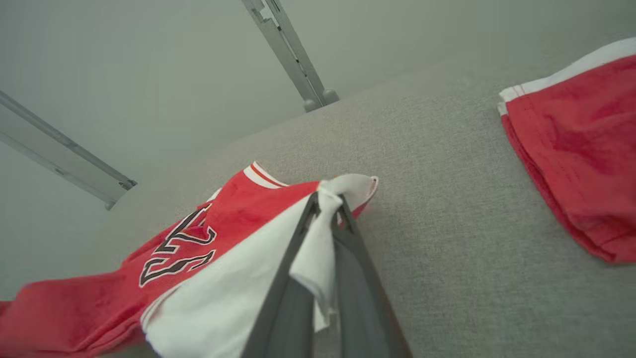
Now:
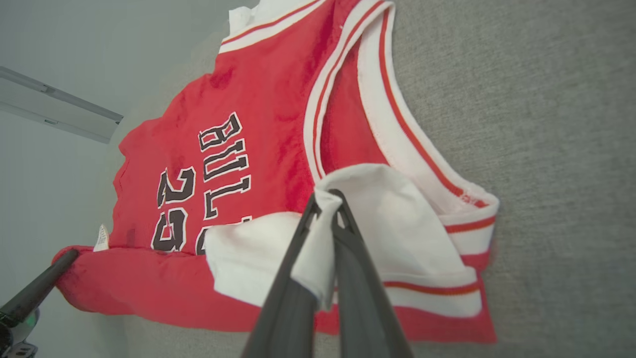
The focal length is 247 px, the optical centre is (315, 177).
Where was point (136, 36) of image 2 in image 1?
[161, 127]
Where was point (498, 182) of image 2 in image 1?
[410, 286]
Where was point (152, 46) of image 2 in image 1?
[172, 136]
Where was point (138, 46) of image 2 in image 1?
[160, 135]
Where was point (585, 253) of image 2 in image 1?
[456, 336]
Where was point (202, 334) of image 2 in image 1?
out of view
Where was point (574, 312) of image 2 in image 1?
out of view
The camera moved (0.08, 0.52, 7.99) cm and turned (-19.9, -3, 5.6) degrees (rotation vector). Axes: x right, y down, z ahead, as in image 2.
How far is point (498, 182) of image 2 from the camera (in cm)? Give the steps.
Match in image 1: (410, 286)
Lens distortion: small
Corrected for the turn = (410, 286) rotated by (19.9, 3, -5.6) degrees = (423, 186)
Shift in x = 423 − 498 = -75 px
Pixels from centre = 423 − 315 = 108 px
Depth = (focal length × move right − pixels from centre × move ahead) ÷ shift = (247 × 0.08 − 108 × 7.99) ÷ (-75) = (19.76 − 862.92) ÷ (-75) = -843.16 ÷ (-75) = 11.2 cm
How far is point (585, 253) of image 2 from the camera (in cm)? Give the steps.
Match in image 1: (456, 336)
Lens distortion: too large to triangulate
Depth by eye ≈ 8.7 cm
